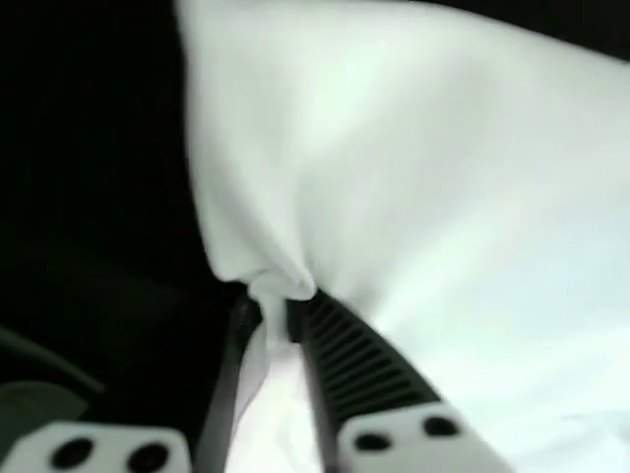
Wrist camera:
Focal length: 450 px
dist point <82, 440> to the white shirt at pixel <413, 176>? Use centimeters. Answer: I get 10.9 centimeters.
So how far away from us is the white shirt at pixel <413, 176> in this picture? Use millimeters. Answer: Roughly 139 millimeters.
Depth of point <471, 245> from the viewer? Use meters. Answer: Point <471, 245> sits about 0.154 meters away.
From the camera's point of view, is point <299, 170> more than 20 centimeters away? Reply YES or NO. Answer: NO
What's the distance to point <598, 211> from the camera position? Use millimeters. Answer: That's 149 millimeters.
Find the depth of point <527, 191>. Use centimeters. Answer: It's about 14.7 centimeters away.
